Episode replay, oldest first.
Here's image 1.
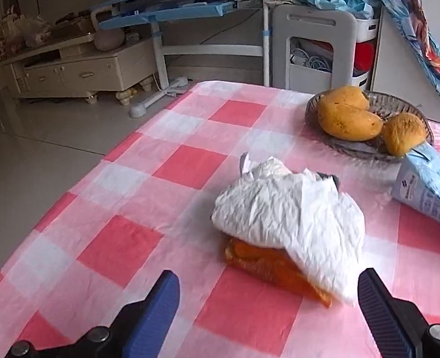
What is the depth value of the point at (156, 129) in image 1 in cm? Approx. 34 centimeters
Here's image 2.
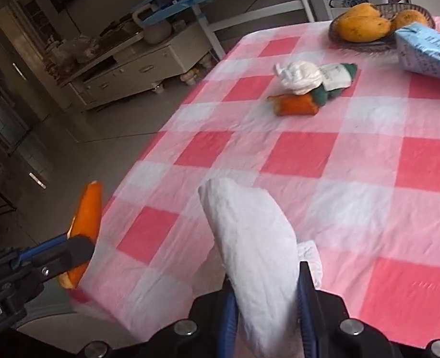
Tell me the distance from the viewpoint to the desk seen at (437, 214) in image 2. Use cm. Approx. 14 centimeters
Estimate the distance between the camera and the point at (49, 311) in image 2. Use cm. Approx. 43 centimeters
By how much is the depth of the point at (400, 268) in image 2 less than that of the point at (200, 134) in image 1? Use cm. 19 centimeters
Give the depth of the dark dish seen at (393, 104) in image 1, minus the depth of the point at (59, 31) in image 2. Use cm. -205 centimeters
